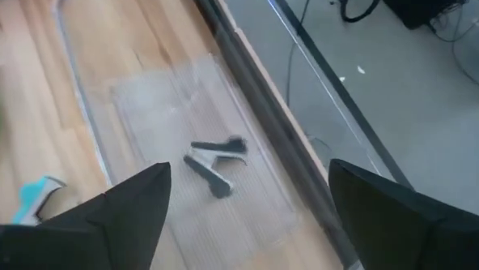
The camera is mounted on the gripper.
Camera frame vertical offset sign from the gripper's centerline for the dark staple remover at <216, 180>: down
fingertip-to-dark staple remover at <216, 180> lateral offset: 0.02 m left
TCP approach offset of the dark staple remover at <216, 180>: 0.12 m
